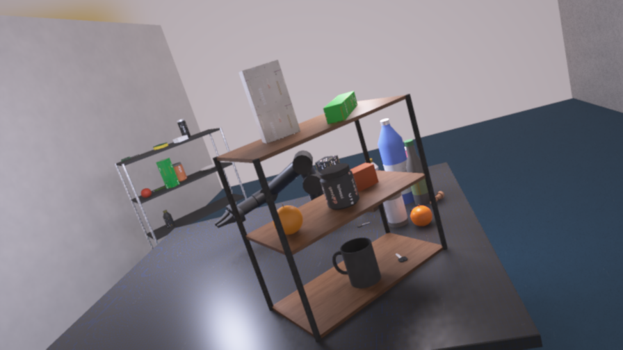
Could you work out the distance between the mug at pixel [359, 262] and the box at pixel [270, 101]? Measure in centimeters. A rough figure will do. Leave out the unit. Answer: 45
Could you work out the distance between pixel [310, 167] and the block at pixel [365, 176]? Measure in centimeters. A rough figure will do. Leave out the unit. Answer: 35
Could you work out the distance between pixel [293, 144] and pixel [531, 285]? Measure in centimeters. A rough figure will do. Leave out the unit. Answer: 196
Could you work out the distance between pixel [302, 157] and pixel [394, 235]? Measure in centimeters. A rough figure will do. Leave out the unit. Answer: 40
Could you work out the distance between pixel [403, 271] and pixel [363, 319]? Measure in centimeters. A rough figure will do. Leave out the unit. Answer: 19
